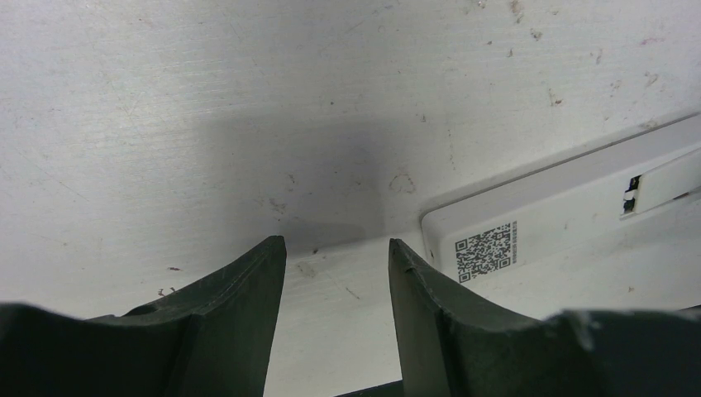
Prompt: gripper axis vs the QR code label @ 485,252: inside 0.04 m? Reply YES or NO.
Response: NO

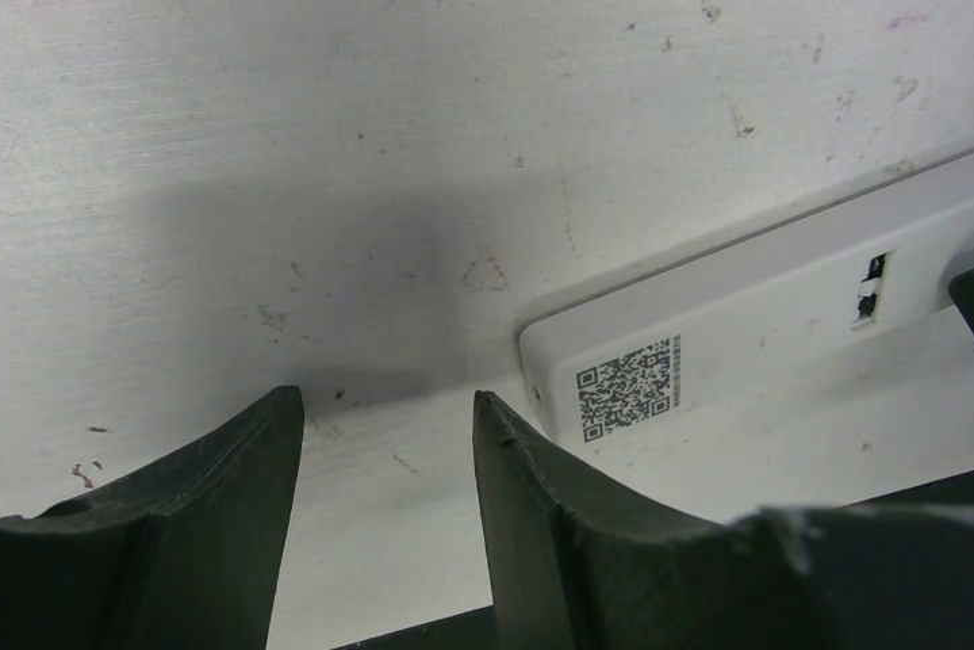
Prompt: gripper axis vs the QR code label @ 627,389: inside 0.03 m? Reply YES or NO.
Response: NO

